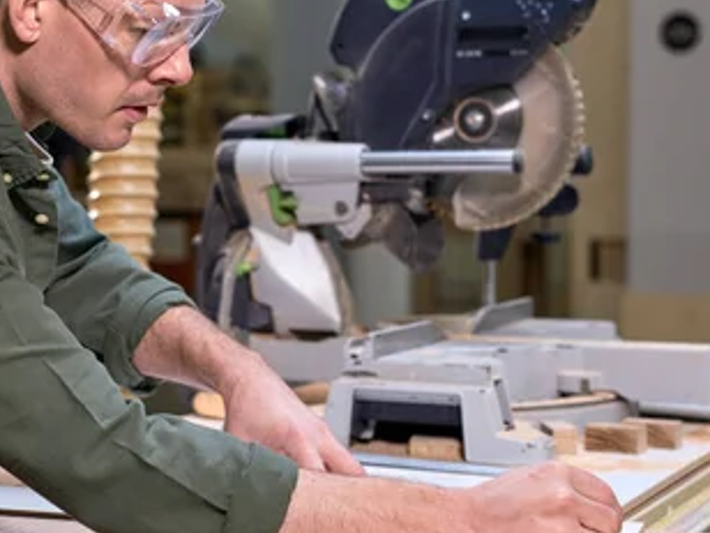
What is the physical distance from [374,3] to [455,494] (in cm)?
115

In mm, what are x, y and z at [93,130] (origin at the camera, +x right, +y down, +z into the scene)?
(-243, -127, 1500)

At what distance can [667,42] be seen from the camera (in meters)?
5.45

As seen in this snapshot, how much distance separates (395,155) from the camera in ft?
7.20

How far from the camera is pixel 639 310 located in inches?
206

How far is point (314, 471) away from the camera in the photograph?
143cm

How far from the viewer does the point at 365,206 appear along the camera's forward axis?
2297 mm

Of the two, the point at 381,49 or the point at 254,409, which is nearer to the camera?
the point at 254,409

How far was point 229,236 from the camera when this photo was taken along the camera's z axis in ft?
7.77

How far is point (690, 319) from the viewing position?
516 centimetres

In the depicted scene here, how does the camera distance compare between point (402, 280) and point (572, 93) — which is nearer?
point (572, 93)

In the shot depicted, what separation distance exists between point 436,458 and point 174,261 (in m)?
4.67

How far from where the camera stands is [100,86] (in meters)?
1.48

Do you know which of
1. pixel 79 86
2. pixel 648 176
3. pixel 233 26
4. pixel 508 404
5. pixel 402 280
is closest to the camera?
pixel 79 86

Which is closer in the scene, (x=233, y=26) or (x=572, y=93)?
(x=572, y=93)

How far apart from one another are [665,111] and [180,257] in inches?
80.4

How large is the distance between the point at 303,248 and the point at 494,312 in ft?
1.23

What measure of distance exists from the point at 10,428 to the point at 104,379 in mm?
88

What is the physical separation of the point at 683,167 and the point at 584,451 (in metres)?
3.58

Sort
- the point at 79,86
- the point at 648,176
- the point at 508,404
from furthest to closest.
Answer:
the point at 648,176
the point at 508,404
the point at 79,86

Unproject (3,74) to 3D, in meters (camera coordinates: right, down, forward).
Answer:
(-0.33, -0.18, 1.49)

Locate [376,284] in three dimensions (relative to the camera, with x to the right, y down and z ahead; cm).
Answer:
(9, 8, 683)

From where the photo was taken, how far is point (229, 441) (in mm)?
1346
